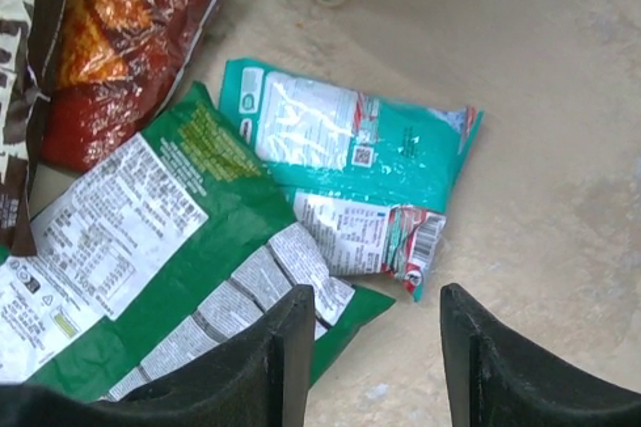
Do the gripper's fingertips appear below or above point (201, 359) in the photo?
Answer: The gripper's fingertips appear above point (201, 359) in the photo.
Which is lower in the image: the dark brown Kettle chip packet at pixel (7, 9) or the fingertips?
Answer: In the image, the fingertips appear lower than the dark brown Kettle chip packet at pixel (7, 9).
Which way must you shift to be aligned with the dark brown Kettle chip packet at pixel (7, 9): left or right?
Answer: I'm going with left.
